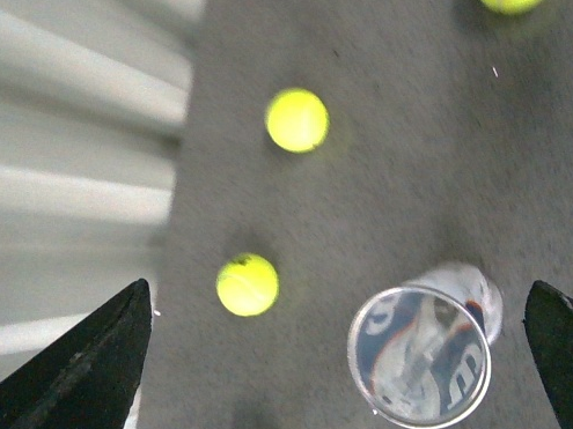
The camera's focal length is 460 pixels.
Need depth of point x=470, y=161 from the camera. Answer: About 44.5 centimetres.
Let me check the distance from point x=470, y=161 to point x=346, y=189. Answer: About 13.5 centimetres.
Depth to point x=427, y=4, please. Answer: About 49.0 centimetres.
distance point x=397, y=34 and point x=254, y=421 Answer: About 47.3 centimetres.
What's the depth of point x=346, y=189 in this frame? Answer: About 51.7 centimetres.
How far does point x=82, y=399 lie from the point of view of this shot? Answer: About 7.4 centimetres.
